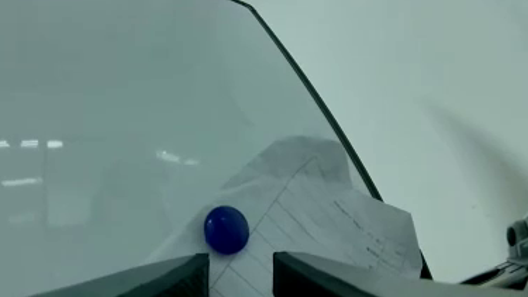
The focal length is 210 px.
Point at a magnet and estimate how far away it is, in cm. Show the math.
Pixel: (227, 230)
Edges: (225, 206), (225, 255)
Apparent size = 255 - 206 = 49 px
Physical size ~ 2.9 cm
Distance from the camera = focal length * physical size / apparent size = 210 * 2.9 / 49 = 12.4 cm
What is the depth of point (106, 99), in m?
0.13
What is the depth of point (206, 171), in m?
0.15
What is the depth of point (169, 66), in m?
0.19
